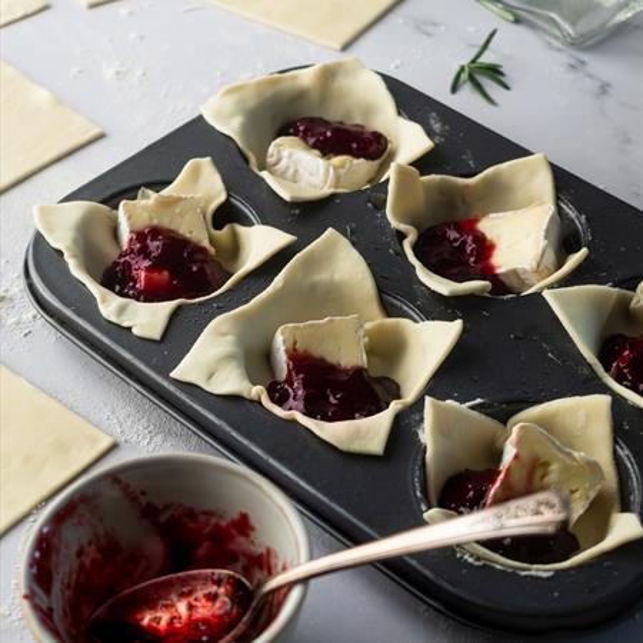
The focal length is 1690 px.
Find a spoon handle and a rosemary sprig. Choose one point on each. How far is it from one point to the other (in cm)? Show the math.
Spoon handle: pixel (440, 536), depth ≈ 48.4 cm
Rosemary sprig: pixel (480, 72), depth ≈ 83.1 cm
Offset across the image ≈ 18.9 cm
Depth offset = 83.1 − 48.4 = 34.7 cm
Distance = √(offset across the image² + depth offset²) = √(18.9² + 34.7²) = 39.5 cm
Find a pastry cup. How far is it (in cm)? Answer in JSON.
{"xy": [317, 300], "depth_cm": 65.3}
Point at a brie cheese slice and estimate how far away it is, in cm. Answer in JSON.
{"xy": [545, 469], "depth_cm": 57.2}
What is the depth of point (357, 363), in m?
0.621
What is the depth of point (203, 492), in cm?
53.7
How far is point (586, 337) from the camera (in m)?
0.639
